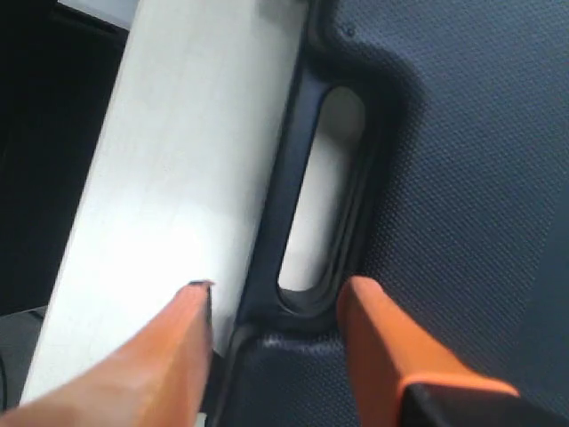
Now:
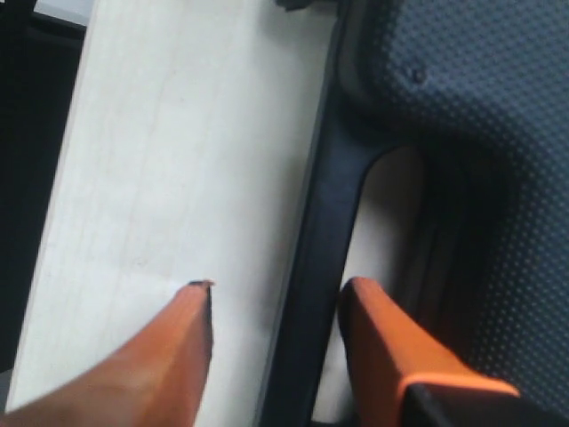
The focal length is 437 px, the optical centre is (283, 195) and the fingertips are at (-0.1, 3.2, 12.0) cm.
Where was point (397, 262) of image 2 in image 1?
[343, 185]
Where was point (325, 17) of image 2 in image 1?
[301, 4]
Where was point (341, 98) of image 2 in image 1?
[308, 49]
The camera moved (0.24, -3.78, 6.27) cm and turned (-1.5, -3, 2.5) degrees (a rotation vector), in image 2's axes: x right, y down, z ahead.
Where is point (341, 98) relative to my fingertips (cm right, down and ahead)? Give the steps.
In image 1: (308, 49)
Lens distortion: small
With the camera's turn undone = (308, 49) rotated by (1.5, 3, -2.5) degrees = (325, 34)
Disparity in y = 34 − 98 = -64 px
Pixels from centre = 34 − 195 = -161 px
Depth = (focal length × move down − pixels from centre × move ahead) ÷ disparity = (437 × (-3.78) − (-161) × 6.27) ÷ (-64) = (-1651.86 − (-1009.47)) ÷ (-64) = -642.39 ÷ (-64) = 10.0 cm
Right of the camera = (x − centre x) × depth ÷ focal length = (341 − 283) × 10.0 ÷ 437 = 1.3 cm
Down from the camera = (y − centre y) × depth ÷ focal length = (98 − 195) × 10.0 ÷ 437 = -2.2 cm
Offset = (right, down, depth) − fingertips = (1.3, -2.2, 10.0) − (-0.1, 3.2, 12.0) = (1.4, -5.4, -2.0) cm
If I closed now, would that point be between the fingertips? no
